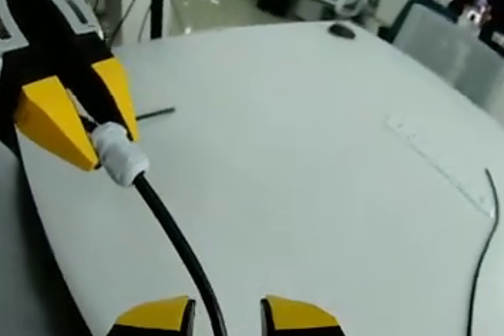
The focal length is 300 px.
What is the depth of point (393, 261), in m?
0.306
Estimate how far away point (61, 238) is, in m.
0.274
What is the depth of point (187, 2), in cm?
339.5
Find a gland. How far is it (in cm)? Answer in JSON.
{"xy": [121, 153], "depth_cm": 12.0}
